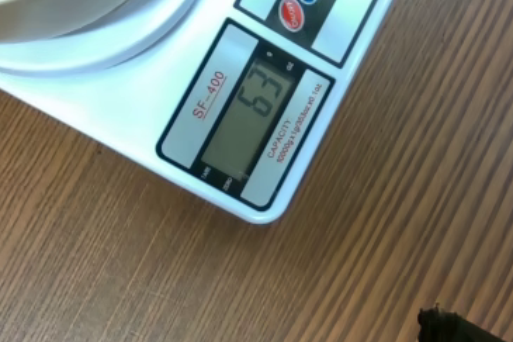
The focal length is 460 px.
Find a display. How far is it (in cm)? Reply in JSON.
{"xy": [255, 106], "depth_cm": 19.9}
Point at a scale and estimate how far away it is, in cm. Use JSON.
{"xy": [203, 79], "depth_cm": 19.7}
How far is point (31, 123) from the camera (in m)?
0.22
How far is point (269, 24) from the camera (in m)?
0.20
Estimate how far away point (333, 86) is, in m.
0.20
